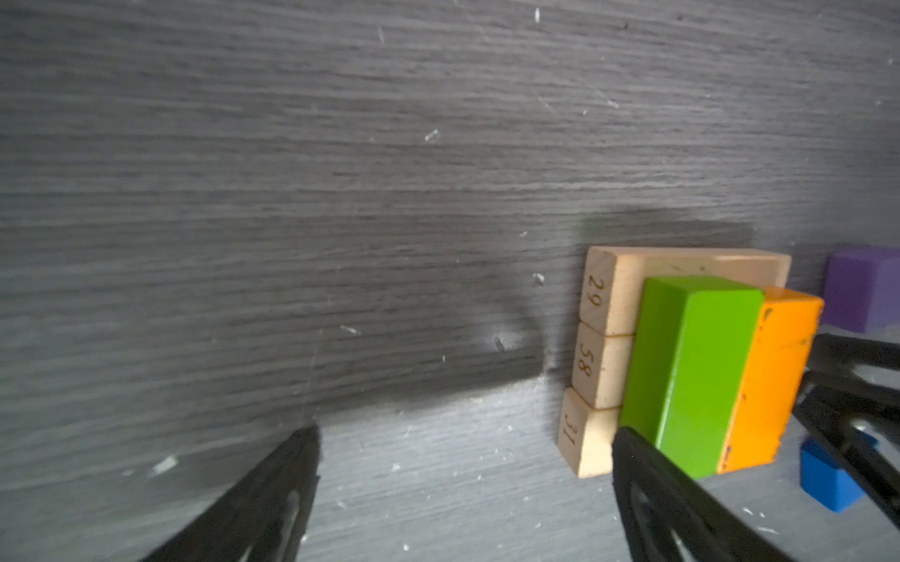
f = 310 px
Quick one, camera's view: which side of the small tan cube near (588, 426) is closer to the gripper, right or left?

left

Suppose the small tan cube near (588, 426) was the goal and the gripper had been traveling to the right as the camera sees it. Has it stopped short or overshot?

stopped short

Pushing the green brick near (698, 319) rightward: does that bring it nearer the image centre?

no

